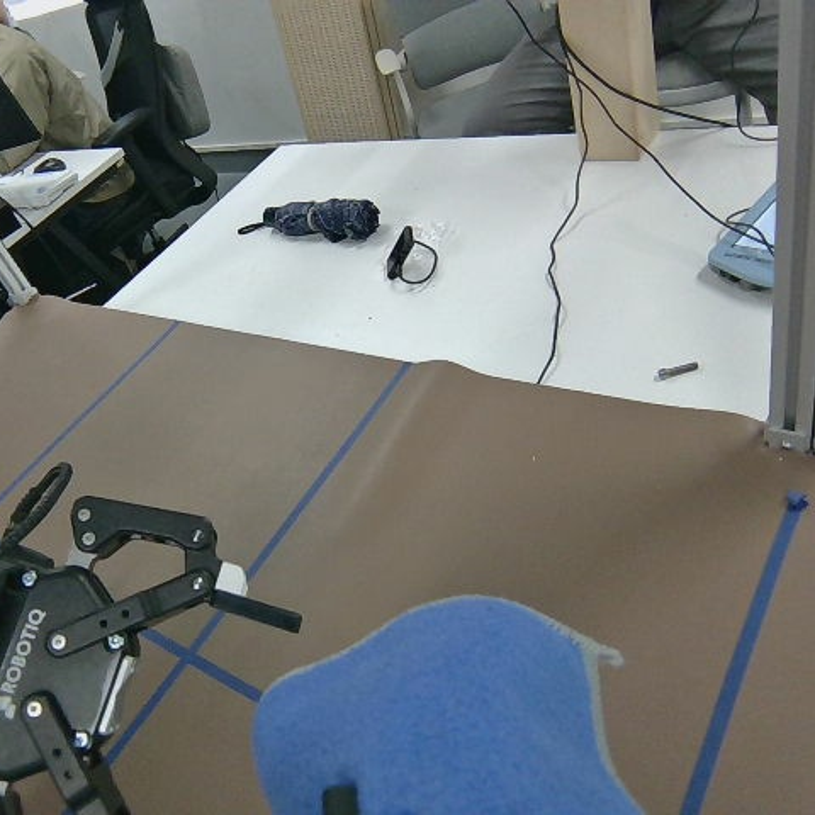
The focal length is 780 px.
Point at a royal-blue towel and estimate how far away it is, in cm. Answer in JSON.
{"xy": [462, 712], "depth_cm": 18.5}
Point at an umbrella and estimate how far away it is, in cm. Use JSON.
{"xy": [342, 219], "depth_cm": 132.6}
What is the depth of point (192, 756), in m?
0.63
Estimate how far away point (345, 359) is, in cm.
93.7
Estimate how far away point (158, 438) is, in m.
0.95
